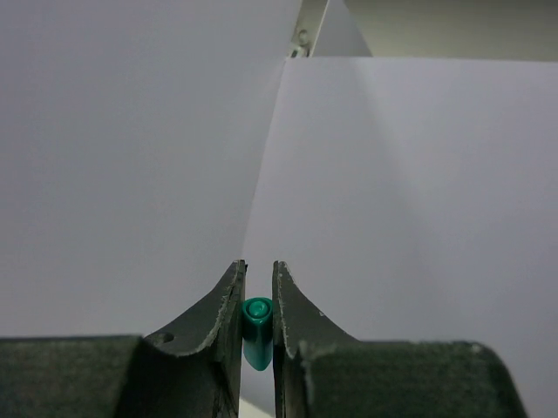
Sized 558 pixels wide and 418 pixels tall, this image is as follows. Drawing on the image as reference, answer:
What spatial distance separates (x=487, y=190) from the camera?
27.46 inches

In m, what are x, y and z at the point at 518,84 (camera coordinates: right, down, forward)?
(0.471, -0.255, 0.676)

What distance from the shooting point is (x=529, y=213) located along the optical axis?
26.14 inches

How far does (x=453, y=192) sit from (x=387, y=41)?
1641 mm

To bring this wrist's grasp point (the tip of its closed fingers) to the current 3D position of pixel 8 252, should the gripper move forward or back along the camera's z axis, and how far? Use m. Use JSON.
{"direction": "forward", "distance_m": 0.294}

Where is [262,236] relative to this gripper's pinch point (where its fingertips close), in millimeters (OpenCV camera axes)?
(-51, 44, 791)

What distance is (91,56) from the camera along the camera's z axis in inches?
18.94

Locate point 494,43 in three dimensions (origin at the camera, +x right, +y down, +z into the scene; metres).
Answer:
(1.114, -0.889, 1.779)

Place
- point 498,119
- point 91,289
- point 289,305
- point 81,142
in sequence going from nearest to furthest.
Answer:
point 289,305
point 81,142
point 91,289
point 498,119

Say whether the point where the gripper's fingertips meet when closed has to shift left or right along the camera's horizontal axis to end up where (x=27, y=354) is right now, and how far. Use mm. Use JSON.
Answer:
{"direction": "left", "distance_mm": 17}

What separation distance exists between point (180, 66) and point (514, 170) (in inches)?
26.89

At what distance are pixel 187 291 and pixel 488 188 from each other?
695 millimetres

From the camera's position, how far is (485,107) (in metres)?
0.702

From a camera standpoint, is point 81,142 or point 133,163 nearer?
point 81,142

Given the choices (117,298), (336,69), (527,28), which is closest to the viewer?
(117,298)

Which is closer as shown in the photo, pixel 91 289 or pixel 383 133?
pixel 91 289

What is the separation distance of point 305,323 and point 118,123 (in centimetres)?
56.1

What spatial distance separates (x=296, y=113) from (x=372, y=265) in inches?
17.29

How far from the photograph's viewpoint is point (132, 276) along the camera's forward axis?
2.089 feet

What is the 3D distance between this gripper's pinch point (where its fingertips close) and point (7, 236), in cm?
45.7

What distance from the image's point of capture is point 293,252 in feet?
2.941

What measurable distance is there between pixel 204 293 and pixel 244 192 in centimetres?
28.0

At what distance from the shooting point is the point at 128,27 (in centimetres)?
52.0

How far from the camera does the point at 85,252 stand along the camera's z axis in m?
0.540

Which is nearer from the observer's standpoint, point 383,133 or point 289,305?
point 289,305

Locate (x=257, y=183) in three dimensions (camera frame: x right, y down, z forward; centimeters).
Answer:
(-7.5, -7.9, 95.4)

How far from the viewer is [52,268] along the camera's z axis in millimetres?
499
